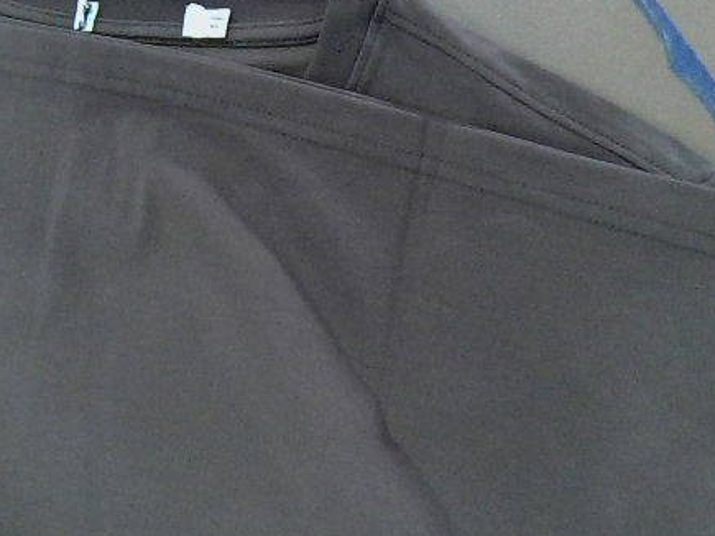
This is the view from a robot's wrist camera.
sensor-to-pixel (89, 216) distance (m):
0.316
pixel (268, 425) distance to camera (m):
0.306
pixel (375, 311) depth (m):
0.295
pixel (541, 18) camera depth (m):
0.280
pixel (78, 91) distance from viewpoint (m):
0.315
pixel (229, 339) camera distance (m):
0.307
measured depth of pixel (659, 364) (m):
0.279
